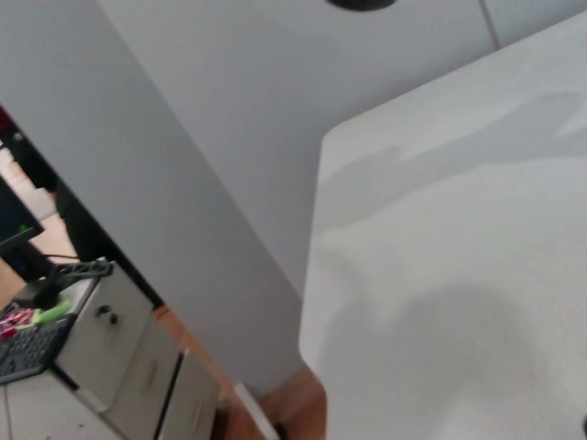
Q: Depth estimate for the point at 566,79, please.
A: 50.3 centimeters
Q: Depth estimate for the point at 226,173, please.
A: 74.9 centimeters
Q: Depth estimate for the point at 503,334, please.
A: 30.1 centimeters
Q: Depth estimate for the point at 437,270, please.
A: 37.0 centimeters
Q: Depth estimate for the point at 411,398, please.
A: 29.8 centimeters
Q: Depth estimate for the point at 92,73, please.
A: 74.5 centimeters
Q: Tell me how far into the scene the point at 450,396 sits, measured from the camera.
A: 28.6 centimeters
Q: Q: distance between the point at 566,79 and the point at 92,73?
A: 57.3 centimeters
